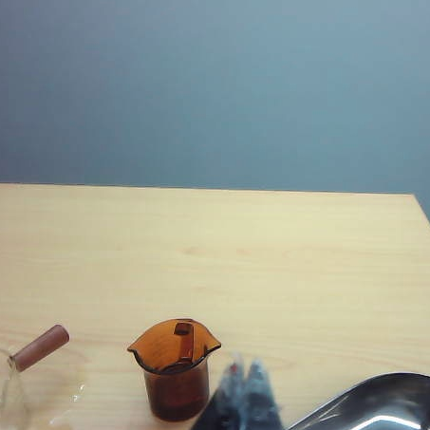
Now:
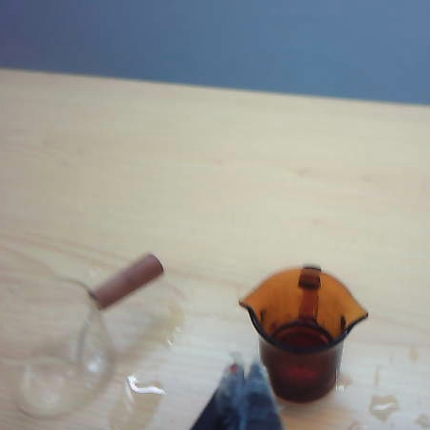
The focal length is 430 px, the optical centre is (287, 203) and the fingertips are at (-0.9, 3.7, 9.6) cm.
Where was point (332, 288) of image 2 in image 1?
[198, 330]
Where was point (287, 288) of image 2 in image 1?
[166, 335]
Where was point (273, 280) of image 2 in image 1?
[155, 330]
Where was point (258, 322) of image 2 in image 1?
[143, 362]
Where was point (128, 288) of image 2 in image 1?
[40, 351]
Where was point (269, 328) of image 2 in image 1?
[153, 366]
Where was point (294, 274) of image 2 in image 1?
[171, 325]
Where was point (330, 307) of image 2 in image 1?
[198, 345]
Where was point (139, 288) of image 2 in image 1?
[50, 351]
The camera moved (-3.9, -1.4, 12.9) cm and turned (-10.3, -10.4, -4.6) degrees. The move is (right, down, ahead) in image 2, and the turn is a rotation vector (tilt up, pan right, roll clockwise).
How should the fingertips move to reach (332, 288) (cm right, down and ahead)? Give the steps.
Same point in image 1: (198, 330)
Lens distortion: small
With the camera's turn undone = (198, 330) rotated by (10.3, 10.4, 4.6) degrees = (273, 243)
Shift in x = 273 - 332 = -59 px
Pixels from centre = 273 - 287 = -14 px
Depth = (focal length × move right - pixels from centre × move ahead) / shift = (430 × (-3.9) - (-14) × 12.9) / (-59) = (-1677 - (-180.6)) / (-59) = -1496.4 / (-59) = 25.4 cm
Right of the camera = (x - centre x) × depth / focal length = (332 - 287) × 25.4 / 430 = 2.7 cm
Down from the camera = (y - centre y) × depth / focal length = (288 - 203) × 25.4 / 430 = 5.0 cm
Offset = (right, down, depth) - fingertips = (2.7, 5.0, 25.4) - (-0.9, 3.7, 9.6) = (3.6, 1.3, 15.8) cm
Is that point where the fingertips would close? no
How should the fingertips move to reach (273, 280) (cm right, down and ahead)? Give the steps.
Same point in image 1: (155, 330)
Lens distortion: small
With the camera's turn undone = (155, 330) rotated by (10.3, 10.4, 4.6) degrees = (234, 239)
Shift in y = 239 - 280 = -41 px
Pixels from centre = 239 - 203 = 36 px
Depth = (focal length × move down - pixels from centre × move ahead) / shift = (430 × (-1.4) - 36 × 12.9) / (-41) = (-602 - 464.4) / (-41) = -1066.4 / (-41) = 26.0 cm
Right of the camera = (x - centre x) × depth / focal length = (273 - 287) × 26.0 / 430 = -0.8 cm
Down from the camera = (y - centre y) × depth / focal length = (280 - 203) × 26.0 / 430 = 4.7 cm
Offset = (right, down, depth) - fingertips = (-0.8, 4.7, 26.0) - (-0.9, 3.7, 9.6) = (0.1, 1.0, 16.4) cm
Is that point where the fingertips would close? no
